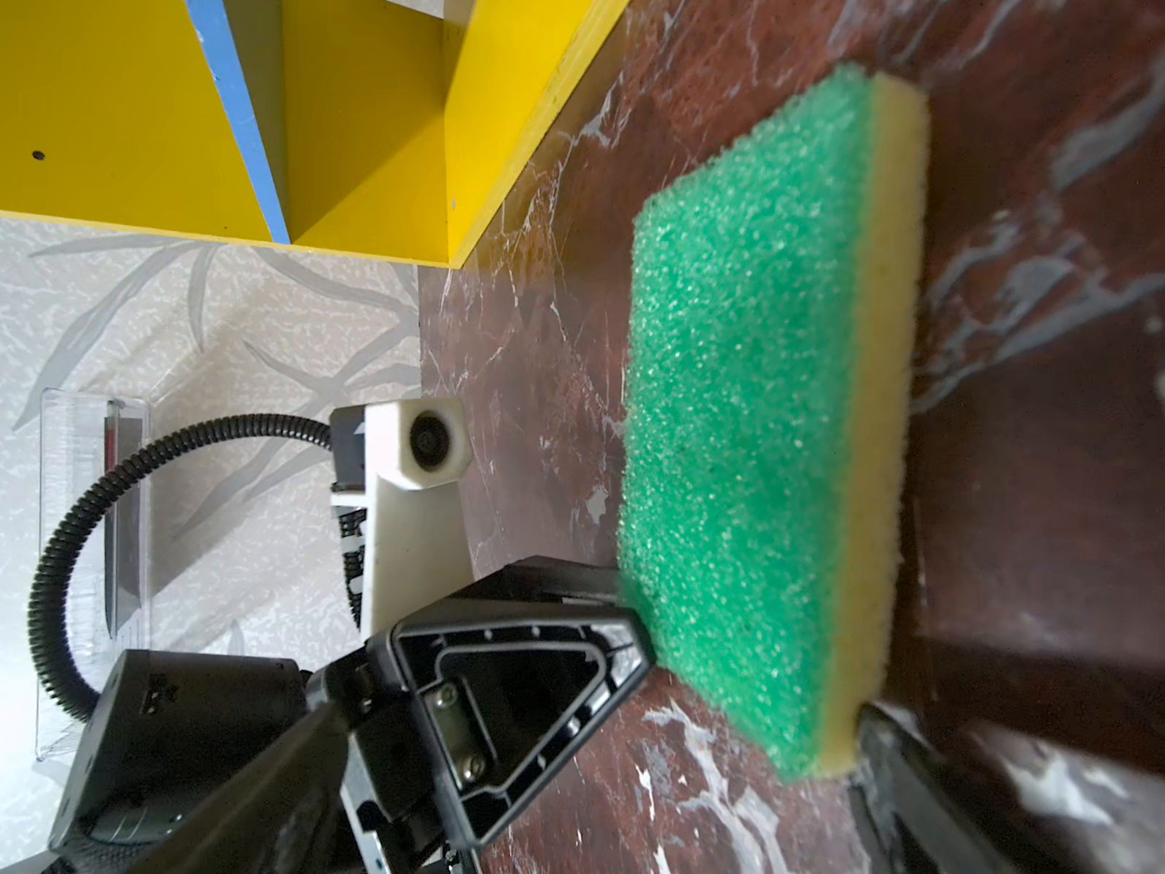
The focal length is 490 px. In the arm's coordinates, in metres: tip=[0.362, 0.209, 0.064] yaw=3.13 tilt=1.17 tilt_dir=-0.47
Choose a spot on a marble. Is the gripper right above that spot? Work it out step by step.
Marble: pixel (1103, 620)
Where the gripper would land: (729, 687)
Offset right in the image ≈ 0.052 m
Offset up in the image ≈ 0.029 m
Image right, in the arm's axes = (cos(yaw), sin(yaw)) = (cos(3.13), sin(3.13)) = (-1.000, 0.012)
Image up, in the arm's axes = (-sin(yaw), cos(yaw)) = (-0.012, -1.000)
Move = offset right * image right + offset up * image up = 0.052 * (-1.000, 0.012) + 0.029 * (-0.012, -1.000) = (-0.052, -0.028) m
Target = tip + move = (0.362, 0.209) + (-0.052, -0.028) = (0.310, 0.181) m
Distance to move = sqrt((-0.052)^2 + (-0.028)^2) = 0.059 m
Lined up (within 0.02 m)? 0.059 >= 0.02, so no
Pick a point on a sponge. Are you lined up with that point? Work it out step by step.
Sponge: pixel (776, 245)
Where the gripper would land: (729, 687)
Offset right in the image ≈ 0.012 m
Offset up in the image ≈ 0.086 m
Image right, in the arm's axes = (cos(yaw), sin(yaw)) = (cos(3.13), sin(3.13)) = (-1.000, 0.012)
Image up, in the arm's axes = (-sin(yaw), cos(yaw)) = (-0.012, -1.000)
Move = offset right * image right + offset up * image up = 0.012 * (-1.000, 0.012) + 0.086 * (-0.012, -1.000) = (-0.013, -0.086) m
Target = tip + move = (0.362, 0.209) + (-0.013, -0.086) = (0.349, 0.123) m
Distance to move = sqrt((-0.013)^2 + (-0.086)^2) = 0.087 m
Lined up (within 0.02 m)? 0.087 >= 0.02, so no
